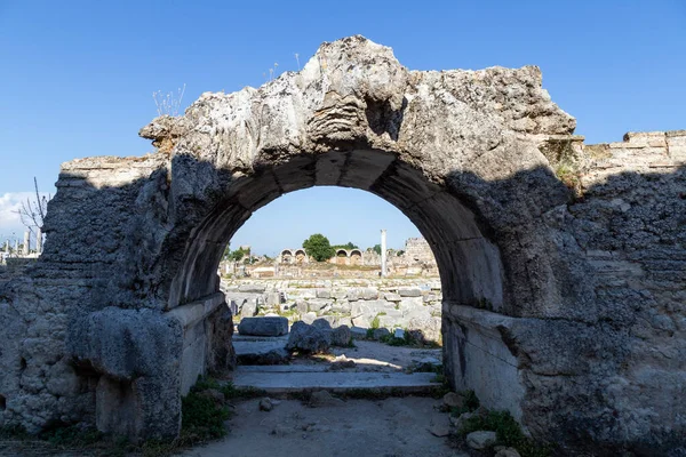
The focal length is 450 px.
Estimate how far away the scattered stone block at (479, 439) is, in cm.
407.0
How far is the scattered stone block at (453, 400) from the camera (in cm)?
522.7
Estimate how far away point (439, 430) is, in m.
4.637
